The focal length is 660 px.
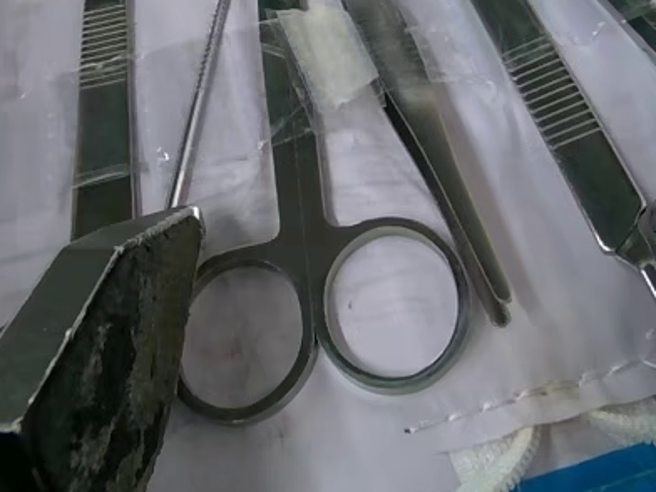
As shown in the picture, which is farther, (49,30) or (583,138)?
(49,30)

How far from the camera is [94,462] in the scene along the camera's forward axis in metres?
0.067

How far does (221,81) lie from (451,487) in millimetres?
80

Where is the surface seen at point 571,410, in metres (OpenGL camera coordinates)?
(0.033, -0.022, -0.088)

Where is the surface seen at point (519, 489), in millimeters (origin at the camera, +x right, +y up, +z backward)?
(25, -31, -85)

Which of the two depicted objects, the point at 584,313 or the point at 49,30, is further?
the point at 49,30

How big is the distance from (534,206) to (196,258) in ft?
0.174

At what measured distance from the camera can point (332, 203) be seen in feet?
0.354

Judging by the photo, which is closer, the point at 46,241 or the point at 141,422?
the point at 141,422

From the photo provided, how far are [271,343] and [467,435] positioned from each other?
3.1cm

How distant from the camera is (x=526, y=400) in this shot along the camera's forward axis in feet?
0.293

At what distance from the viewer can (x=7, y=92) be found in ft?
0.413

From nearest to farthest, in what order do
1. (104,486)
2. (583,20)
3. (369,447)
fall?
(104,486)
(369,447)
(583,20)

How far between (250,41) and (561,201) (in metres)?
0.066

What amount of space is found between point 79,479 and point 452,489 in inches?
1.78

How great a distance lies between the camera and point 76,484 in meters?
0.064

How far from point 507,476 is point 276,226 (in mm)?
50

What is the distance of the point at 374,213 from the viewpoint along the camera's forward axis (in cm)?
10.7

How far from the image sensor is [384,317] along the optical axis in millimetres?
98

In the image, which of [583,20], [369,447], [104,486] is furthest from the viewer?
[583,20]

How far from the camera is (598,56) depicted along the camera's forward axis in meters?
0.112

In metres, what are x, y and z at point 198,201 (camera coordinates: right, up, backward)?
(-0.021, 0.008, -0.110)

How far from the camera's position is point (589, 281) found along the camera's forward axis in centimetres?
9.5
